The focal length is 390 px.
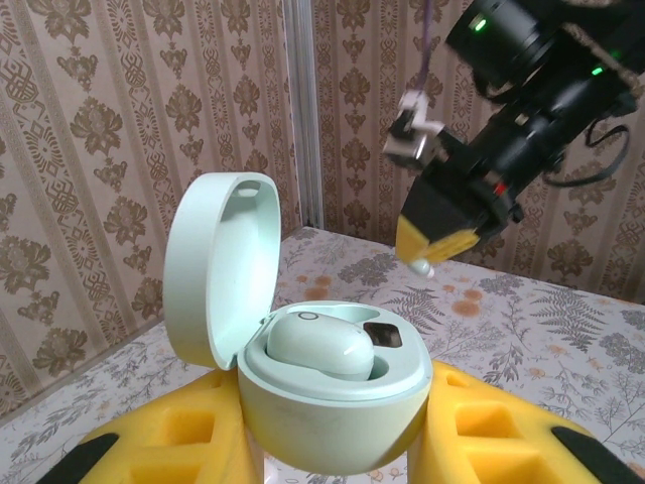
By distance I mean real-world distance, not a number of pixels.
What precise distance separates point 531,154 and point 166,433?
297 mm

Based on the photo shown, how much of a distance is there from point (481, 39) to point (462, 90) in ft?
1.342

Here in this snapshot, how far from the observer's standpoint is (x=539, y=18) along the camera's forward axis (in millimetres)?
273

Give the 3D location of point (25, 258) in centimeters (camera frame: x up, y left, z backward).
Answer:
(-2.0, 36.6, -47.4)

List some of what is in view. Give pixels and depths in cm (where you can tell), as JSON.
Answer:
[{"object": "earbud", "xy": [421, 267], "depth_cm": 32.7}, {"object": "lid", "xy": [217, 262]}, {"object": "dark socket", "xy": [383, 336], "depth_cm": 8.8}]

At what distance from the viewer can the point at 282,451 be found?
0.072 metres

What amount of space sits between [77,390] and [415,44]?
73.1 cm

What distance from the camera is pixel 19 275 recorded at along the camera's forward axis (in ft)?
1.549

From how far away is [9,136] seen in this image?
437 mm

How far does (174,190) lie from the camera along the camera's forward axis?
633 mm

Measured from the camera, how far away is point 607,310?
58.1cm

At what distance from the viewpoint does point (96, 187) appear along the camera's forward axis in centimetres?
52.8

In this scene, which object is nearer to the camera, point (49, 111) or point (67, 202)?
point (49, 111)

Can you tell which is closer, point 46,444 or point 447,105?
point 46,444

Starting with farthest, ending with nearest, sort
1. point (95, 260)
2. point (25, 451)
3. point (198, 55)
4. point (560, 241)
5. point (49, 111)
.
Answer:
point (560, 241) > point (198, 55) > point (95, 260) > point (49, 111) > point (25, 451)

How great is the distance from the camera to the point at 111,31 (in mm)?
501

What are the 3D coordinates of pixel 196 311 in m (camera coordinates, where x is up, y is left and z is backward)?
(-0.012, 0.024, -0.071)

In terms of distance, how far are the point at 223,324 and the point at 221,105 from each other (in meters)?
0.654
